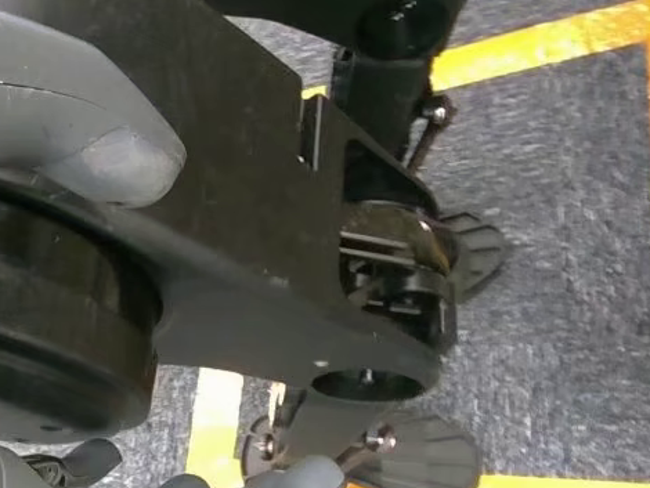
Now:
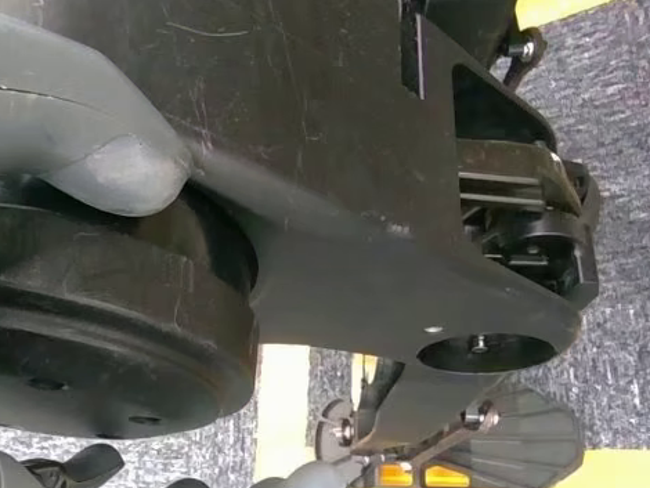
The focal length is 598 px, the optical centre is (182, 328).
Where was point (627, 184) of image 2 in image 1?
[535, 235]
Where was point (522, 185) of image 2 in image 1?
[395, 248]
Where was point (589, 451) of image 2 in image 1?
[485, 476]
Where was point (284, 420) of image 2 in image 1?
[214, 433]
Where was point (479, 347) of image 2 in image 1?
[367, 379]
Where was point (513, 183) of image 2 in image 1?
[388, 245]
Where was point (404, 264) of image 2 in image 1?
[286, 310]
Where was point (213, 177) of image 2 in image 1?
[121, 232]
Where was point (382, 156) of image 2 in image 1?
[271, 219]
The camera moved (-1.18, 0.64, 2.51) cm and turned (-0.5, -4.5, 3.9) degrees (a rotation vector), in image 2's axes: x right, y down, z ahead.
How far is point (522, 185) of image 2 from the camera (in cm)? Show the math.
In image 1: (395, 248)
Lens distortion: small
Without the rotation = (395, 248) rotated by (0.5, 4.5, -3.9) degrees = (443, 224)
Parallax in x = 443 - 522 = -79 px
Pixels from centre = 443 - 182 = 261 px
Depth = (focal length × move right - pixels from centre × move ahead) / parallax = (598 × (-1.18) - 261 × 2.51) / (-79) = (-705.64 - 655.11) / (-79) = -1360.75 / (-79) = 17.2 cm
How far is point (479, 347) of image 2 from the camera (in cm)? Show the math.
In image 1: (367, 379)
Lens distortion: small
Without the rotation = (367, 379) rotated by (0.5, 4.5, -3.9) degrees = (423, 360)
Parallax in x = 423 - 479 = -56 px
Pixels from centre = 423 - 182 = 241 px
Depth = (focal length × move right - pixels from centre × move ahead) / parallax = (598 × (-1.18) - 241 × 2.51) / (-56) = (-705.64 - 604.91) / (-56) = -1310.55 / (-56) = 23.4 cm
